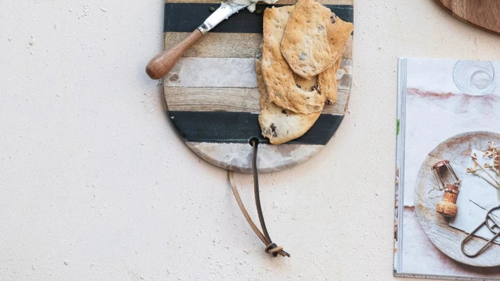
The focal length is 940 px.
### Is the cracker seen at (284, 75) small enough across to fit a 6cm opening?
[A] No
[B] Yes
A

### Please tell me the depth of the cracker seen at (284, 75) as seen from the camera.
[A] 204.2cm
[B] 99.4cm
B

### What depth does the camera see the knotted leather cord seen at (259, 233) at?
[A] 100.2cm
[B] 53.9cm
A

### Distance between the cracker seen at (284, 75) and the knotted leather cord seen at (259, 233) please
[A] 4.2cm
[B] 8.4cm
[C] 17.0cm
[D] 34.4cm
C

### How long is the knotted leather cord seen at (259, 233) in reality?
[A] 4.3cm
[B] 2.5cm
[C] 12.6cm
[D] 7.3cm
C

